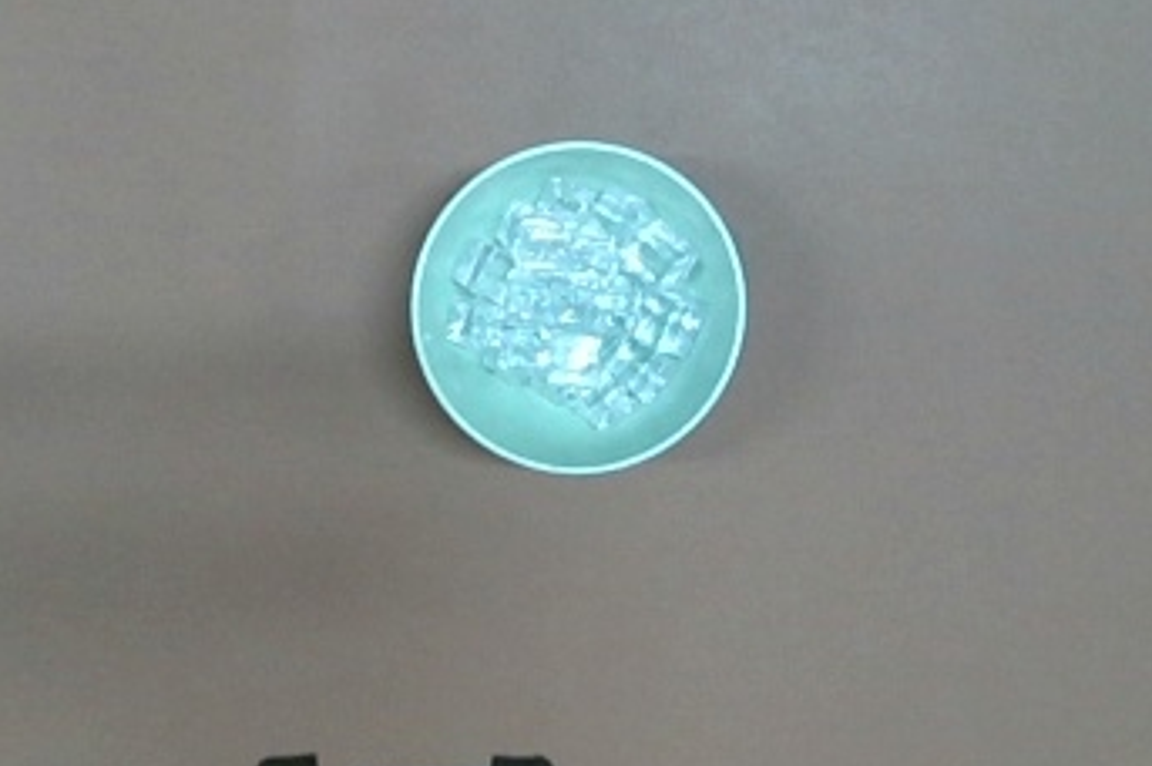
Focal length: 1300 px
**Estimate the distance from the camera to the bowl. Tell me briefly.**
The bowl sits about 21.6in away.

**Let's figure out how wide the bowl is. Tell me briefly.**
Probably around 5.5in.

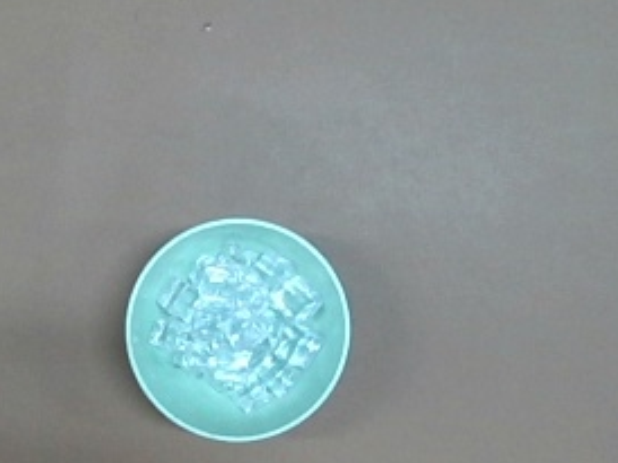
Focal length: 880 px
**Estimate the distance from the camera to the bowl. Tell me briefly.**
The bowl sits about 21.8in away.

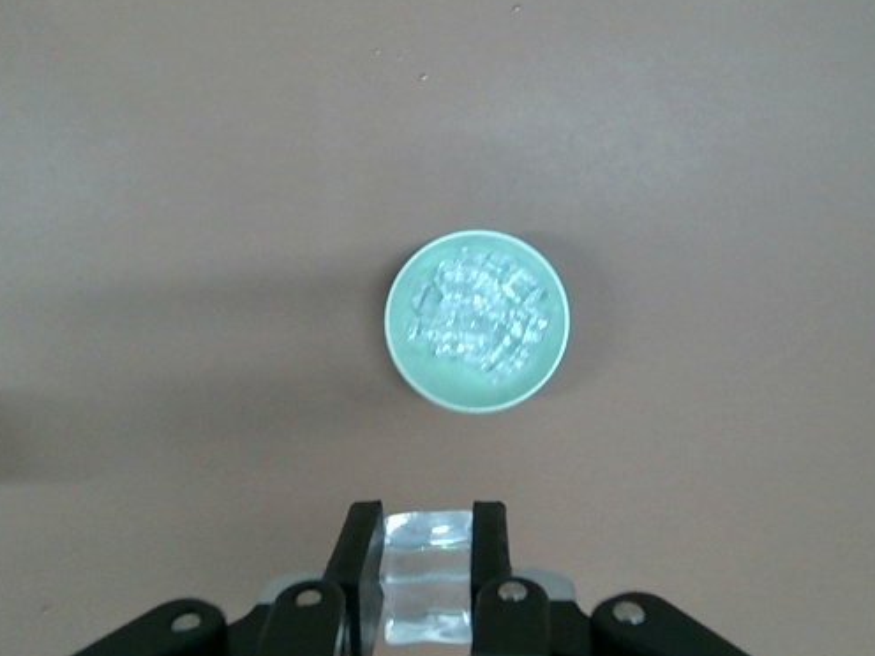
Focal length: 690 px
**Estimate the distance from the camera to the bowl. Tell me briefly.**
The bowl sits about 20.9in away.

